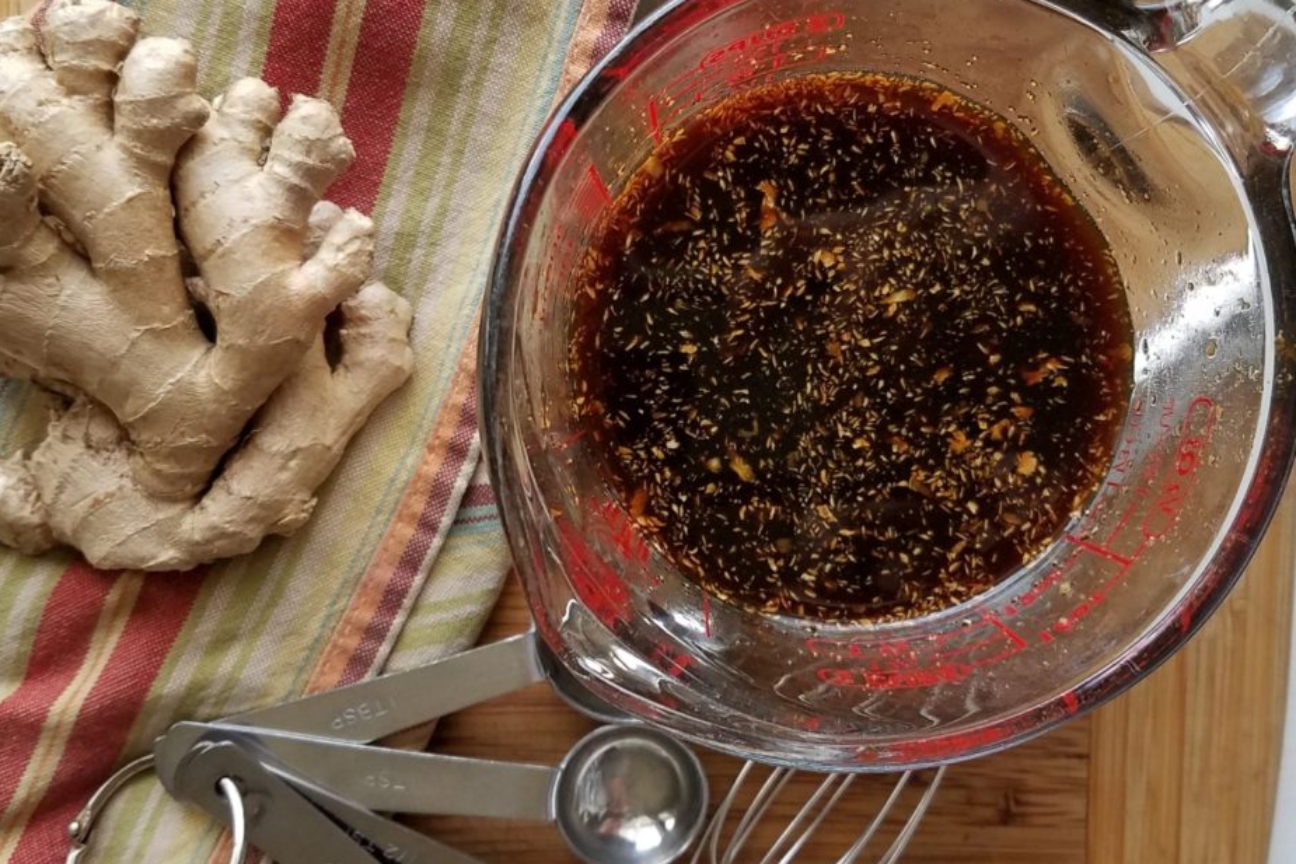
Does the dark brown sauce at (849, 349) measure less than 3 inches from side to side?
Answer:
No.
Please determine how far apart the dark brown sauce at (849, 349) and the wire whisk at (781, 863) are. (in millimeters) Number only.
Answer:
99
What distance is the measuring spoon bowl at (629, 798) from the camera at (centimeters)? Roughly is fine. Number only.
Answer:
37
